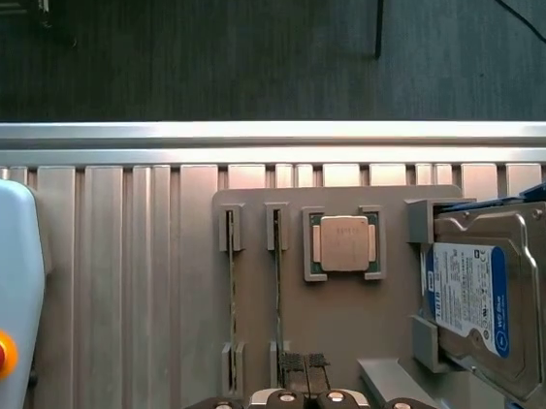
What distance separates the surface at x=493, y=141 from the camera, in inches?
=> 13.0 in.
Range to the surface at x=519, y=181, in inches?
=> 12.8 in.
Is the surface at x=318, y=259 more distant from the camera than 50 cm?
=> No.
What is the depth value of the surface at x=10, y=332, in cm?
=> 27.6 cm.
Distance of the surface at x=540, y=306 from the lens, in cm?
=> 16.8 cm.
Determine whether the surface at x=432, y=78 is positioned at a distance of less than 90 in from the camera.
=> Yes.
